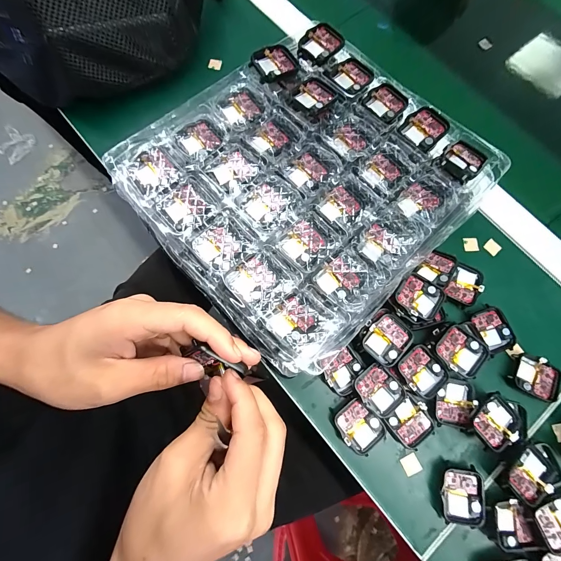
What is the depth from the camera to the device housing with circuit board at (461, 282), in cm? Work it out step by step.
Opposite edges: (473, 268), (456, 302)
Real size across the line of sight ≈ 4.0 cm
Size in pixels = √((473 − 456)² + (302 − 268)²) = 38 px
Focal length ≈ 280 px
Distance = focal length × real size ÷ size in pixels = 280 × 4.0 ÷ 38 = 29.5 cm
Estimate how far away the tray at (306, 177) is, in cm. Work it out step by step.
Opposite edges: (397, 80), (194, 284)
Real size across the line of sight ≈ 28.1 cm
Size in pixels = √((397 − 194)² + (284 − 80)²) = 288 px
Distance = focal length × real size ÷ size in pixels = 280 × 28.1 ÷ 288 = 27.3 cm
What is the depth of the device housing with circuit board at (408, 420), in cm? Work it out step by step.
Opposite edges: (396, 406), (426, 437)
Real size across the line of sight ≈ 4.1 cm
Size in pixels = √((426 − 396)² + (437 − 406)²) = 43 px
Distance = focal length × real size ÷ size in pixels = 280 × 4.1 ÷ 43 = 26.7 cm
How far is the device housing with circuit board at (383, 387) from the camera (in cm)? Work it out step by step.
Opposite edges: (360, 374), (396, 407)
Real size across the line of sight ≈ 4.6 cm
Size in pixels = √((396 − 360)² + (407 − 374)²) = 49 px
Distance = focal length × real size ÷ size in pixels = 280 × 4.6 ÷ 49 = 26.3 cm
